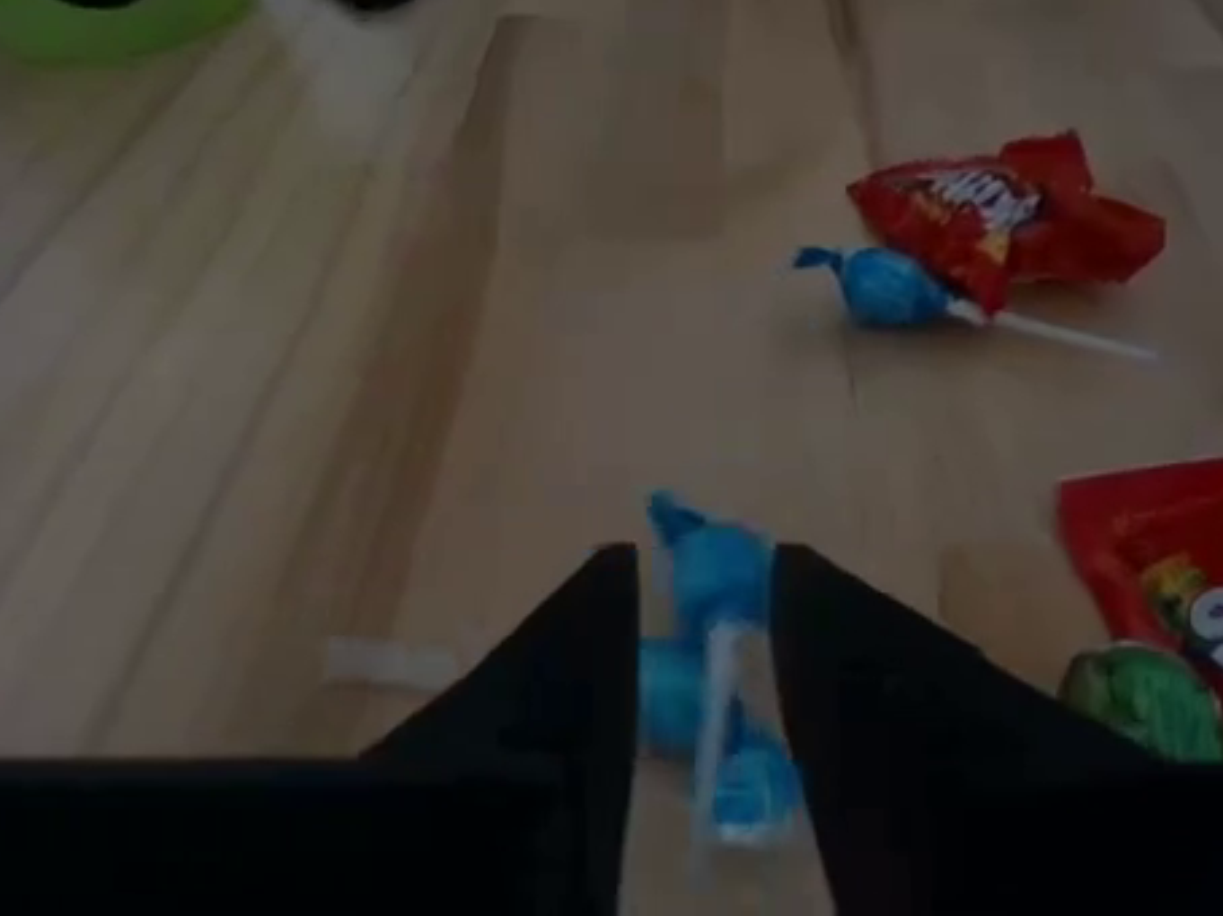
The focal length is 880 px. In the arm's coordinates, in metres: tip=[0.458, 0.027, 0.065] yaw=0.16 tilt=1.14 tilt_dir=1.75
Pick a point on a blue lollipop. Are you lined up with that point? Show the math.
Blue lollipop: at (717, 553)
Where the gripper would land, going straight down: (713, 743)
Error right in the picture ~ 0.003 m
Error up in the picture ~ 0.029 m
Picture right, in the arm's axes = (cos(yaw), sin(yaw)) = (cos(0.16), sin(0.16)) = (0.987, 0.159)
Picture up, in the arm's axes = (-sin(yaw), cos(yaw)) = (-0.159, 0.987)
Move = error right * picture right + error up * picture up = 0.003 * (0.987, 0.159) + 0.029 * (-0.159, 0.987) = (-0.002, 0.029) m
Goal = tip + move = (0.458, 0.027) + (-0.002, 0.029) = (0.456, 0.056) m
Length of the move = sqrt((-0.002)**2 + 0.029**2) = 0.029 m
Lined up (within 0.02 m)? 0.029 >= 0.02, so no
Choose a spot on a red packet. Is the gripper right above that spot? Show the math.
Red packet: at (1008, 211)
Where the gripper would land, going straight down: (713, 743)
Error right in the picture ~ 0.086 m
Error up in the picture ~ 0.138 m
Picture right, in the arm's axes = (cos(yaw), sin(yaw)) = (cos(0.16), sin(0.16)) = (0.987, 0.159)
Picture up, in the arm's axes = (-sin(yaw), cos(yaw)) = (-0.159, 0.987)
Move = error right * picture right + error up * picture up = 0.086 * (0.987, 0.159) + 0.138 * (-0.159, 0.987) = (0.063, 0.150) m
Goal = tip + move = (0.458, 0.027) + (0.063, 0.150) = (0.521, 0.177) m
Length of the move = sqrt(0.063**2 + 0.150**2) = 0.163 m
Lined up (within 0.02 m)? 0.163 >= 0.02, so no
